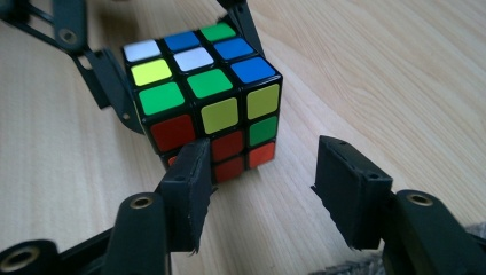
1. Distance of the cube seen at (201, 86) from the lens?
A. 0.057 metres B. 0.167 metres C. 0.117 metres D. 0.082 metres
D
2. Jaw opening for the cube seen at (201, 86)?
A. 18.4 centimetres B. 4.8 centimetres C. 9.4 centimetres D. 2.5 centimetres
B
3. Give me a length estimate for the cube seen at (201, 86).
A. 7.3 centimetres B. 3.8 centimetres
A
